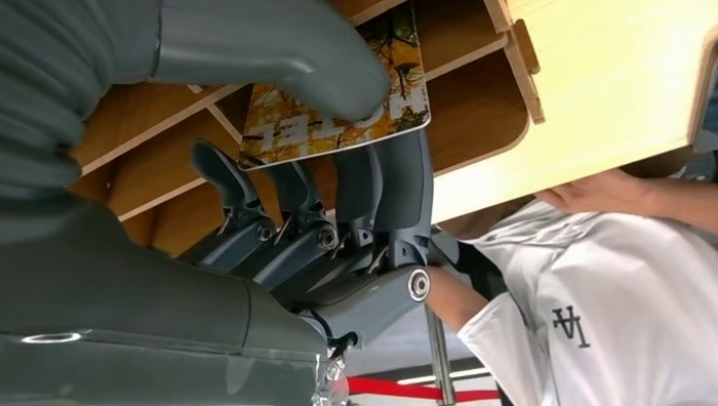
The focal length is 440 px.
> The smooth wooden rack at <460, 97> and point <543, 239>: distance?
Options: 639 millimetres | 1365 millimetres
639 millimetres
> Depth reading at the smooth wooden rack at <460, 97>?
Options: 70 millimetres | 102 millimetres | 148 millimetres
148 millimetres
> Is point <674, 253> less than 270 millimetres from the camera?
Options: No | Yes
No
> How far off is point <613, 333> from whoever took this picture?
Options: 309 millimetres | 664 millimetres | 144 millimetres | 67 millimetres
664 millimetres
> How far back is point <700, 358> relative to point <157, 220>, as seen by the camera?
Options: 273 millimetres | 393 millimetres | 190 millimetres | 132 millimetres
393 millimetres
